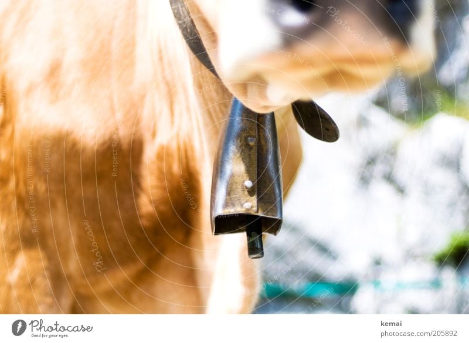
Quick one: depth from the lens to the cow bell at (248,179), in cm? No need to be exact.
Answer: 115
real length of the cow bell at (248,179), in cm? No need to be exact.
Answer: 18
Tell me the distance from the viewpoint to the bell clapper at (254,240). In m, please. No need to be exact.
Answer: 1.19
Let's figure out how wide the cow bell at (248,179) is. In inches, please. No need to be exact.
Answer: 3
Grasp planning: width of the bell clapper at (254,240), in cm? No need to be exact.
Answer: 2
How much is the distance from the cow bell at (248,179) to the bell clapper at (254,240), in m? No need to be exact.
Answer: 0.08
